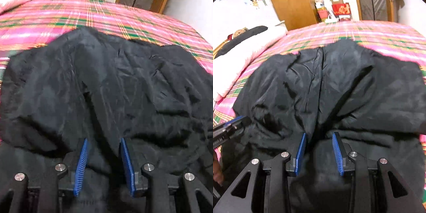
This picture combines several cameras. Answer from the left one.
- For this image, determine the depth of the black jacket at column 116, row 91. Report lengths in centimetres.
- 14.1 cm
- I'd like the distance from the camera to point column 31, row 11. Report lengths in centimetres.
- 48.2 cm
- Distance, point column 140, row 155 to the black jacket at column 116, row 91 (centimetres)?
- 7.3 cm
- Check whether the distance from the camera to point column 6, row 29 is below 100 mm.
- no
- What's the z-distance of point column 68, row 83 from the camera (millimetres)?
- 138 mm
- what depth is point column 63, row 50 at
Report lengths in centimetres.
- 15.7 cm
